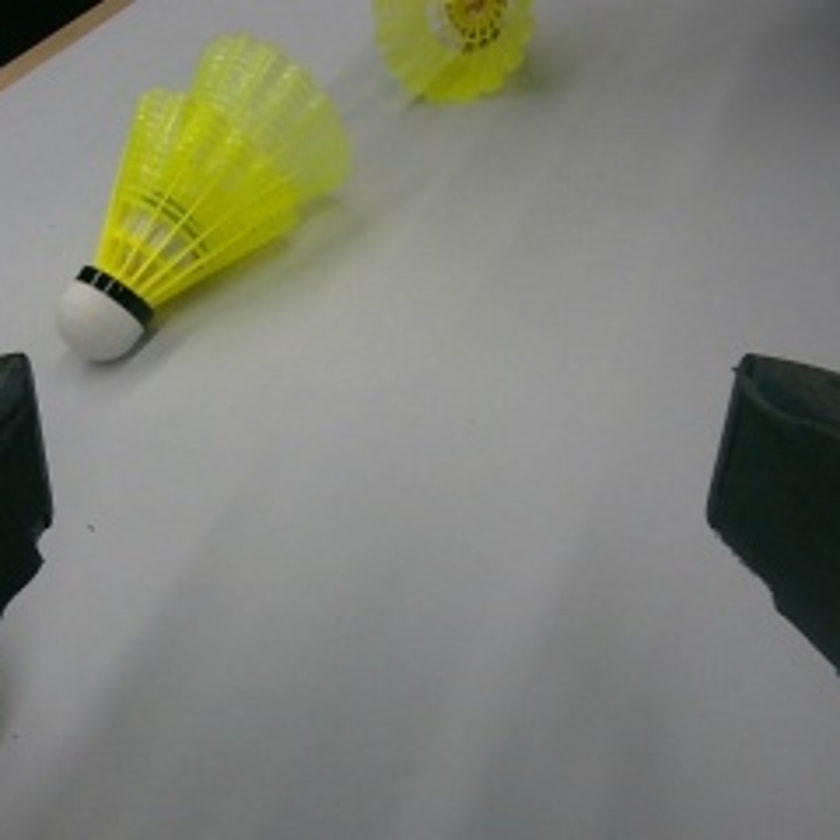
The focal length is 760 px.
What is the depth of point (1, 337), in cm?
27.3
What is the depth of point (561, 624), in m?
0.154
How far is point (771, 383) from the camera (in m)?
0.082
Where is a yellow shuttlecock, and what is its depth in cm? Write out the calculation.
Location: (453, 43)
Opposite edges: (379, 50), (523, 50)
Apparent span = 523 − 379 = 144 px
Real span ≈ 5.9 cm
Depth = focal length × real span ÷ apparent span = 760 × 5.9 ÷ 144 = 31.1 cm
